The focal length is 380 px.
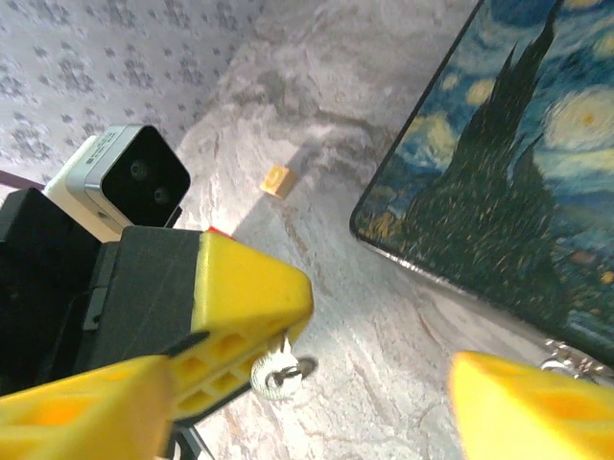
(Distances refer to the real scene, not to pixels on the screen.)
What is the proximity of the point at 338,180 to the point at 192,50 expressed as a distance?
427 mm

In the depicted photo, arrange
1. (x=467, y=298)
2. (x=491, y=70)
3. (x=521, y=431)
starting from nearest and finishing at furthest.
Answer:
(x=521, y=431) → (x=467, y=298) → (x=491, y=70)

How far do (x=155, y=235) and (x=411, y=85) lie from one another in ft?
0.980

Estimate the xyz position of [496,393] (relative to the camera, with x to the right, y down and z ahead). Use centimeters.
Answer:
(3.6, 3.1, 7.1)

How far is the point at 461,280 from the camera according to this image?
161mm

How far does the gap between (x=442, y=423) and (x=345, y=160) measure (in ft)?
0.764

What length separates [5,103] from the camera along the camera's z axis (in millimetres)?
488

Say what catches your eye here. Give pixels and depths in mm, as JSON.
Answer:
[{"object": "key", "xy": [280, 373], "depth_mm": 117}]

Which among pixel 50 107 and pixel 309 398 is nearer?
pixel 309 398

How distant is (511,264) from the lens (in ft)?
0.497

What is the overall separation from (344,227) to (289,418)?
158 mm

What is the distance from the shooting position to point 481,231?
165 millimetres

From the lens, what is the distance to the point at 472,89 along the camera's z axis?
198 mm

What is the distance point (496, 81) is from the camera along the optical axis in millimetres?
191

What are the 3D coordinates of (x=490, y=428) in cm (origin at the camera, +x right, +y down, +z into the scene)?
(3.6, 4.0, 7.4)

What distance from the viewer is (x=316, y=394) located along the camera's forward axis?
0.277 meters

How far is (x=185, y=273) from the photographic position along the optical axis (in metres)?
0.113

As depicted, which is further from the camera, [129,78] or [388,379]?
[129,78]
